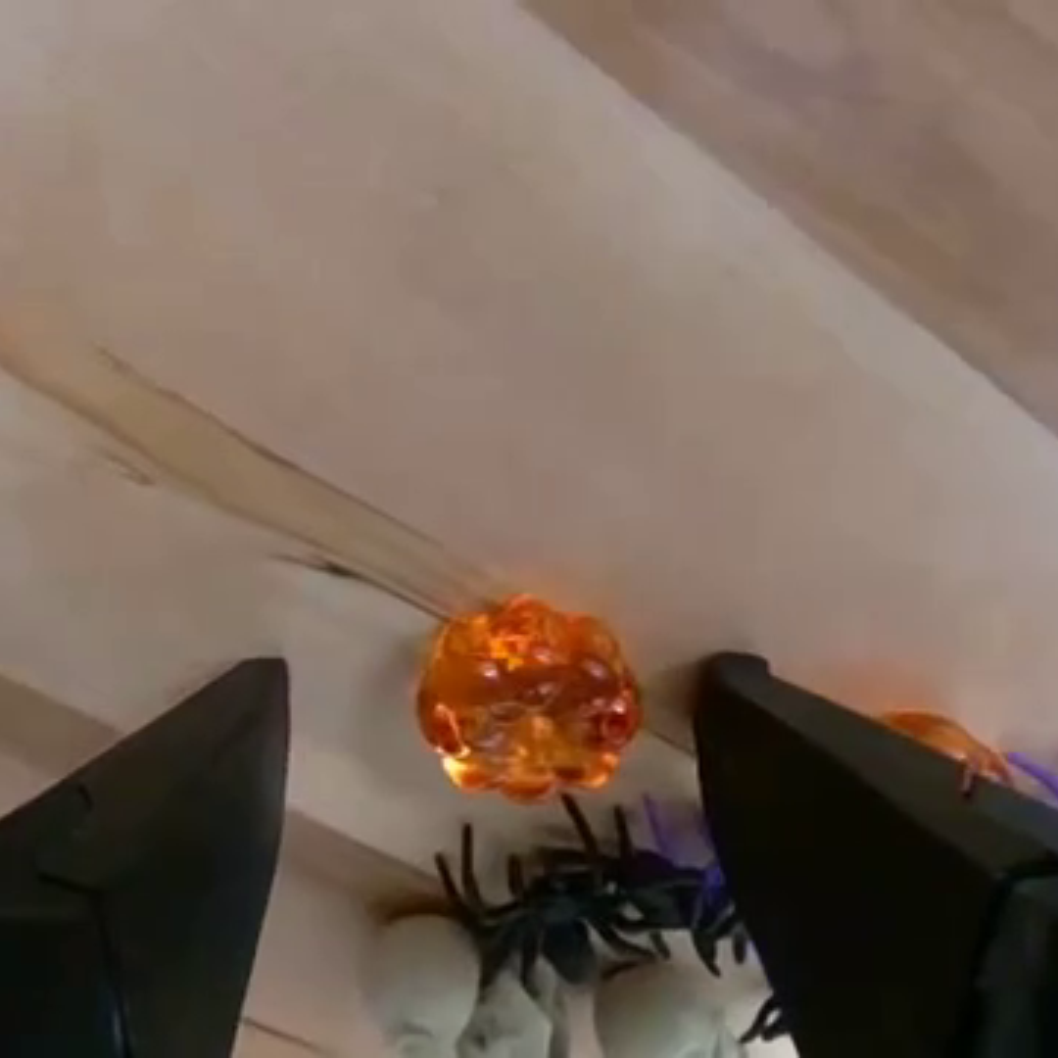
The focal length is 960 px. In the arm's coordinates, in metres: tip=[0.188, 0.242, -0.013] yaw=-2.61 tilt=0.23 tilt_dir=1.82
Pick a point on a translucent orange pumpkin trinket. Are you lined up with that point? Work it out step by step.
Translucent orange pumpkin trinket: at (530, 697)
Where the gripper would land: (507, 690)
Gap right in the image ≈ 0.002 m
Gap up in the image ≈ 0.007 m
Image right, in the arm's axes = (cos(yaw), sin(yaw)) = (cos(-2.61), sin(-2.61)) = (-0.862, -0.507)
Image up, in the arm's axes = (-sin(yaw), cos(yaw)) = (0.507, -0.862)
Move = gap right · image right + gap up · image up = 0.002 · (-0.862, -0.507) + 0.007 · (0.507, -0.862) = (0.002, -0.007) m
Target = tip + move = (0.188, 0.242) + (0.002, -0.007) = (0.190, 0.235) m
Distance to move = √(0.002² + (-0.007)²) = 0.007 m
Lined up (within 0.02 m)? 0.007 < 0.02, so yes
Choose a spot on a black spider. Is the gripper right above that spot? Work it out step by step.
Black spider: at (551, 883)
Where the gripper would land: (507, 690)
Gap right in the image ≈ 0.007 m
Gap up in the image ≈ -0.026 m
Image right, in the arm's axes = (cos(yaw), sin(yaw)) = (cos(-2.61), sin(-2.61)) = (-0.862, -0.507)
Image up, in the arm's axes = (-sin(yaw), cos(yaw)) = (0.507, -0.862)
Move = gap right · image right + gap up · image up = 0.007 · (-0.862, -0.507) + (-0.026) · (0.507, -0.862) = (-0.019, 0.019) m
Target = tip + move = (0.188, 0.242) + (-0.019, 0.019) = (0.169, 0.261) m
Distance to move = √((-0.019)² + 0.019²) = 0.027 m
Lined up (within 0.02 m)? 0.027 ≥ 0.02, so no
